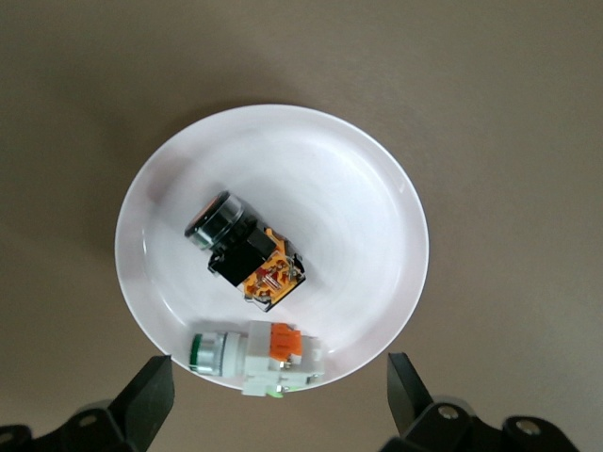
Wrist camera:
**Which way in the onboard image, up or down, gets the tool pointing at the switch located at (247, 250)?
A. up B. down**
A

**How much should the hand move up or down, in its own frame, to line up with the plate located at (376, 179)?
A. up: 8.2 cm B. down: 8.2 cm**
A

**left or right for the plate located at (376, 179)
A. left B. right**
B

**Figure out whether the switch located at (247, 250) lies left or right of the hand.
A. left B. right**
A

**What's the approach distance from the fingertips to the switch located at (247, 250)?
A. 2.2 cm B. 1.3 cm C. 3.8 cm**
C

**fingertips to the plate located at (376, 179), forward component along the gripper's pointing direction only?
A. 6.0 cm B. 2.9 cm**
A

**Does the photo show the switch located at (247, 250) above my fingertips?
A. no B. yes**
B

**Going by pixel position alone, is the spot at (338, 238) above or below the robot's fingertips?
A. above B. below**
A

